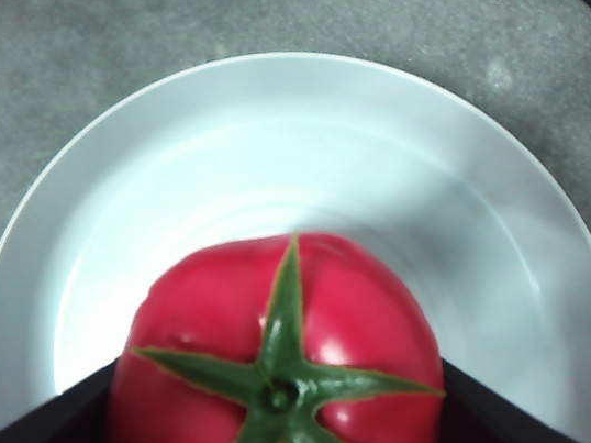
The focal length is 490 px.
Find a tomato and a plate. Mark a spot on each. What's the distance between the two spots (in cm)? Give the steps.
Tomato: at (277, 389), depth: about 8.3 cm
Plate: at (269, 143), depth: about 15.8 cm
Gap across the image: about 5.8 cm
Depth gap = 15.8 - 8.3 = 7.5 cm
Straight-line distance = sqrt(gap across the image^2 + depth gap^2) = sqrt(5.8^2 + 7.5^2) = 9.5 cm
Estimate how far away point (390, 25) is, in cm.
15.9
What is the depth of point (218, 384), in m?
0.083
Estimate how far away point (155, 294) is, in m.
0.099
